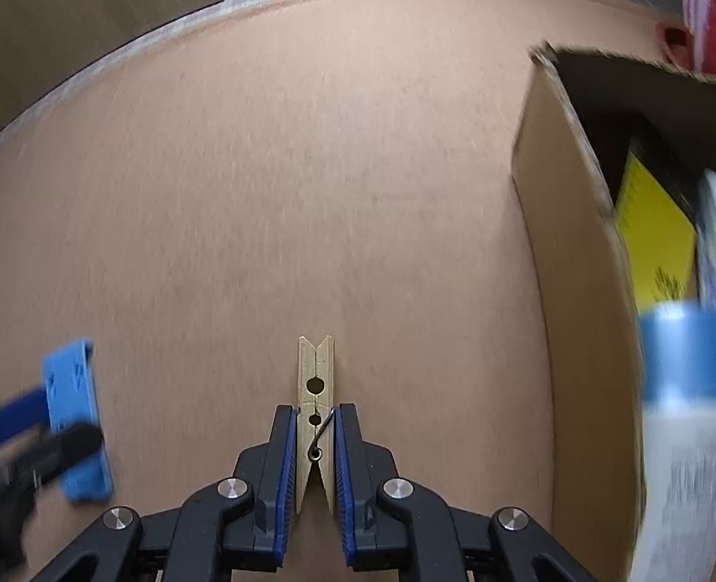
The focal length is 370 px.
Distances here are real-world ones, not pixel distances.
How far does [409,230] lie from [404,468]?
89mm

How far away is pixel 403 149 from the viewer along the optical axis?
0.522 feet

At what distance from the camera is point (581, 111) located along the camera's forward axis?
10.7 cm

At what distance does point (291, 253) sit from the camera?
5.87 inches

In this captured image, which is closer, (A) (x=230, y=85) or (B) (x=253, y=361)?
(B) (x=253, y=361)

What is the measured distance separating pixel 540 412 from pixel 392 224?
0.091 meters

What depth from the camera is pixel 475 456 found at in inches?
4.53

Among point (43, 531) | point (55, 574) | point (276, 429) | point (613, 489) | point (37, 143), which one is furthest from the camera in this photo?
point (37, 143)

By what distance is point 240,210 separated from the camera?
0.160 meters

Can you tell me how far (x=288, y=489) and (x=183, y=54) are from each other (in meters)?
0.296

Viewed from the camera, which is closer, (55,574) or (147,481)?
(55,574)

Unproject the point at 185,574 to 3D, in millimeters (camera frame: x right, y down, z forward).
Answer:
(-27, 47, 44)

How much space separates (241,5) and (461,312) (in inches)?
12.05

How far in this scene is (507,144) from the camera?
0.502 feet

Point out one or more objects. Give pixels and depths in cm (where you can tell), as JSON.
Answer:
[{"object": "desk", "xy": [251, 172], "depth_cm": 16.7}, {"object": "cardboard box", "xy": [572, 275], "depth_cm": 9.4}, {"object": "yellow packet", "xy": [657, 239]}, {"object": "blue cap", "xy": [687, 356]}]

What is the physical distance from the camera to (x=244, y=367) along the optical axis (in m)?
0.136

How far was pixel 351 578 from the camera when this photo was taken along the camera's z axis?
105mm

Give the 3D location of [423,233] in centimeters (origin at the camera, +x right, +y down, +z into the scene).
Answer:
(2.6, -2.3, 14.4)
